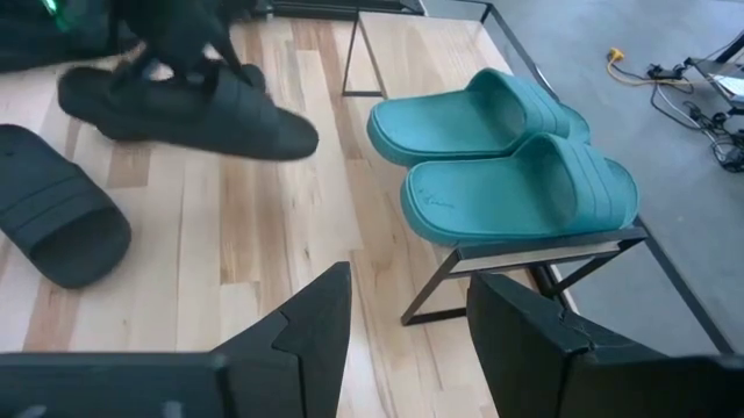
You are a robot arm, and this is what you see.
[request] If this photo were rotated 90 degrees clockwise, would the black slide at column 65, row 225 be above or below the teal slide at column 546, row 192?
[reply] above
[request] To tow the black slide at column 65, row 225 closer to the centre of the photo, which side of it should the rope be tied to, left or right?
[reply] right
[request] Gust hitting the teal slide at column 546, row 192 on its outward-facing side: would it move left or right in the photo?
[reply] left
